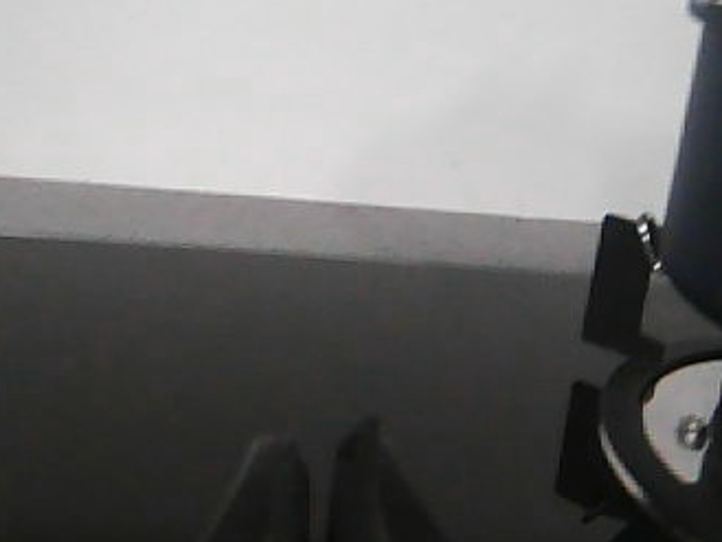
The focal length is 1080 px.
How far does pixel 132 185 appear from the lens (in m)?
0.572

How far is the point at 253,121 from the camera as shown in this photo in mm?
562

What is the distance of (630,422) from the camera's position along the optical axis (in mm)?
363

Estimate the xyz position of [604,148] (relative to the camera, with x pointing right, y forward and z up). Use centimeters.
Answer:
(13.0, 57.9, 6.6)

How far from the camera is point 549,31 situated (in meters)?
0.553

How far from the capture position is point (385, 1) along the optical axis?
54.2cm

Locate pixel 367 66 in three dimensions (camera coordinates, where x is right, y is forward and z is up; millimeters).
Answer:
(3, 554, 106)

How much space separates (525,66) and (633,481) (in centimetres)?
28.3

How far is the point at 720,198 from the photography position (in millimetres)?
301

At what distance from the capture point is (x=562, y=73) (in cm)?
56.2

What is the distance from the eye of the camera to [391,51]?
55.2cm

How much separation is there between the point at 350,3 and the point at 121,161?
0.146 meters

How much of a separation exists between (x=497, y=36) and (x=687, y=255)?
0.262 meters

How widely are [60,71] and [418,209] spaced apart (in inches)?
7.90

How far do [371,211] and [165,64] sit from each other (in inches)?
5.19

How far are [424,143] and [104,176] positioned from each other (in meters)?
0.172

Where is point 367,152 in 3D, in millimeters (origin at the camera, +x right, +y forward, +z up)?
(4, 574, 63)

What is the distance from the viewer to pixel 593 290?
0.405m
